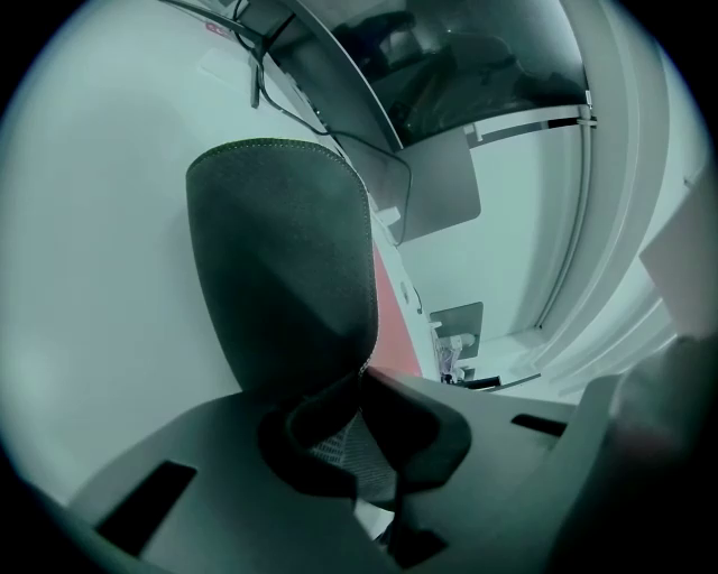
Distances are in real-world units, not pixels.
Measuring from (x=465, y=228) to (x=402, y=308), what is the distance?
1.913 feet

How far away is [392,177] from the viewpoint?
0.338 m

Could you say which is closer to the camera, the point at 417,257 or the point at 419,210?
the point at 419,210

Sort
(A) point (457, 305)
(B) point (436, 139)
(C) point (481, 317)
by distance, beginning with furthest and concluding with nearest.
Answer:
(A) point (457, 305)
(C) point (481, 317)
(B) point (436, 139)

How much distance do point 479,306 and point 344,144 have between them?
0.772 m

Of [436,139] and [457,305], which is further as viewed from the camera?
[457,305]

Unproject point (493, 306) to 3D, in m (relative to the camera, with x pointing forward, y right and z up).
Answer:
(1.121, 1.027, -0.166)

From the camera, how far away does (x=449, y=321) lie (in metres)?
0.765

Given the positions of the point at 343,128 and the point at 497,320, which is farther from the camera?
the point at 497,320

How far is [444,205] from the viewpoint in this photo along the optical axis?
14.57 inches

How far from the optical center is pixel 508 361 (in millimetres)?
1508

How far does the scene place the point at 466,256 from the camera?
81.8 centimetres

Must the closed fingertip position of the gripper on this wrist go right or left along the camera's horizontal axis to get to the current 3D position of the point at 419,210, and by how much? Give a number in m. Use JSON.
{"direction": "right", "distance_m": 0.138}

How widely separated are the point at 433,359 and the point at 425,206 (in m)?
0.643

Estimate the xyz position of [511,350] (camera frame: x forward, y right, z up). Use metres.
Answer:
(1.396, 1.598, -0.692)

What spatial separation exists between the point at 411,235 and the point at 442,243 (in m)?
0.427

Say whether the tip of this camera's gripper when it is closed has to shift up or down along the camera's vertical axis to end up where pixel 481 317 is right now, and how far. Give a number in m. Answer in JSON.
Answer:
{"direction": "down", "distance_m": 0.104}

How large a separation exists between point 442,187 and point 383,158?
0.489ft

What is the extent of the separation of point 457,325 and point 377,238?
2.226 feet

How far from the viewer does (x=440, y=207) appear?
37.7cm

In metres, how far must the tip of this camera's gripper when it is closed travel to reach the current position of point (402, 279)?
0.413

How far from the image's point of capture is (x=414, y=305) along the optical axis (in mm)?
576

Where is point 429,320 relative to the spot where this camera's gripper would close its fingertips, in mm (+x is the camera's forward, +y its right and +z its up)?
(675, 326, -116)

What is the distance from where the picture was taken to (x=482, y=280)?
93.7 centimetres

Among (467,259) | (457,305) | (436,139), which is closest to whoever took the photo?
(436,139)

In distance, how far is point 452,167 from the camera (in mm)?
299

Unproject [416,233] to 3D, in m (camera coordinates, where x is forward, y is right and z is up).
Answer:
(0.444, 0.155, 0.141)
